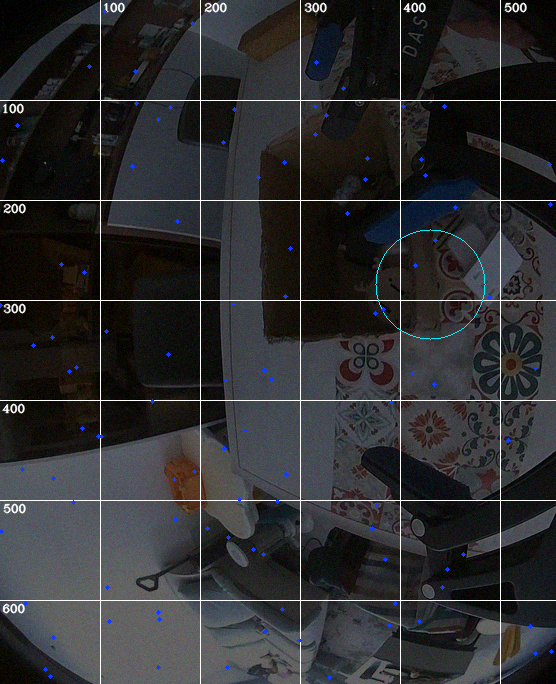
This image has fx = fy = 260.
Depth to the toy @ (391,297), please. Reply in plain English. Approximately 280 mm.
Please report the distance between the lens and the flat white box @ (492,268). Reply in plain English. 215 mm.
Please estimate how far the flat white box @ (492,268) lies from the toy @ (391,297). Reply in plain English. I get 126 mm.
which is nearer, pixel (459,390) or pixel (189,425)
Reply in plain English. It looks like pixel (459,390) is nearer.
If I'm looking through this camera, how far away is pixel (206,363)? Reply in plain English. Roughly 841 mm.
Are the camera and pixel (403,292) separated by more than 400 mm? no
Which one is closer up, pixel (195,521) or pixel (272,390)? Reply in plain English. Pixel (272,390), by the look of it.
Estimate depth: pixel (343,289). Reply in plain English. Its depth is about 362 mm.
